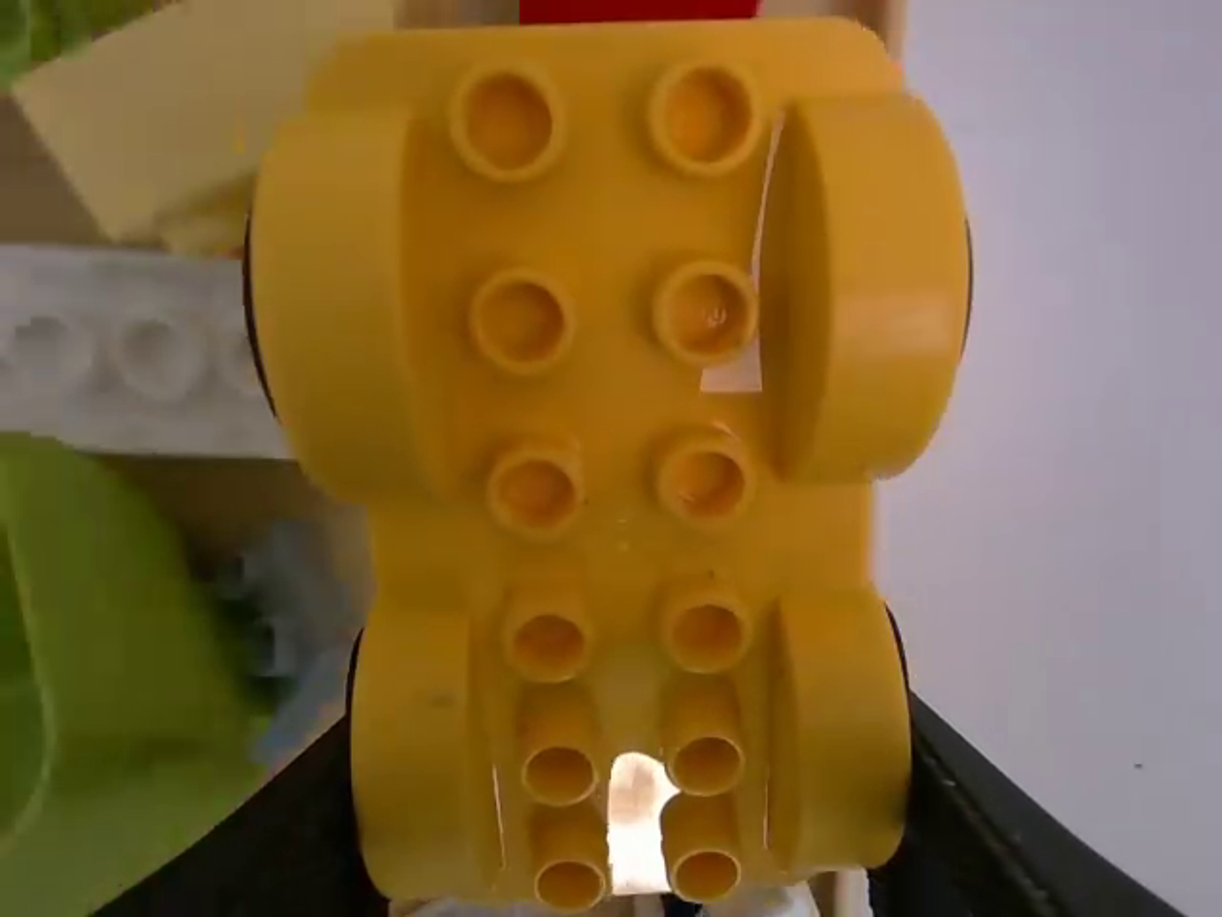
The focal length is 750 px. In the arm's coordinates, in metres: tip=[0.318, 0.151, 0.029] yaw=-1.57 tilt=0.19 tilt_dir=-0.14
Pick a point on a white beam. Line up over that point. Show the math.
White beam: pixel (144, 352)
Where the gripper would land: (631, 736)
Error right in the picture ≈ -0.075 m
Error up in the picture ≈ 0.045 m
Picture right, in the arm's axes = (cos(yaw), sin(yaw)) = (cos(-1.57), sin(-1.57)) = (0.001, -1.000)
Picture up, in the arm's axes = (-sin(yaw), cos(yaw)) = (1.000, 0.001)
Move = error right × picture right + error up × picture up = -0.075 × (0.001, -1.000) + 0.045 × (1.000, 0.001) = (0.045, 0.075) m
Goal = tip + move = (0.318, 0.151) + (0.045, 0.075) = (0.363, 0.226) m
Length of the move = √(0.045² + 0.075²) = 0.087 m
Lined up before the move (within 0.02 m)? 0.087 ≥ 0.02, so no
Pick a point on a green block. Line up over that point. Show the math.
Green block: pixel (96, 633)
Where the gripper would land: (631, 736)
Error right in the picture ≈ -0.071 m
Error up in the picture ≈ 0.011 m
Picture right, in the arm's axes = (cos(yaw), sin(yaw)) = (cos(-1.57), sin(-1.57)) = (0.001, -1.000)
Picture up, in the arm's axes = (-sin(yaw), cos(yaw)) = (1.000, 0.001)
Move = error right × picture right + error up × picture up = -0.071 × (0.001, -1.000) + 0.011 × (1.000, 0.001) = (0.011, 0.071) m
Goal = tip + move = (0.318, 0.151) + (0.011, 0.071) = (0.329, 0.222) m
Length of the move = √(0.011² + 0.071²) = 0.072 m
Lined up before the move (within 0.02 m)? 0.072 ≥ 0.02, so no
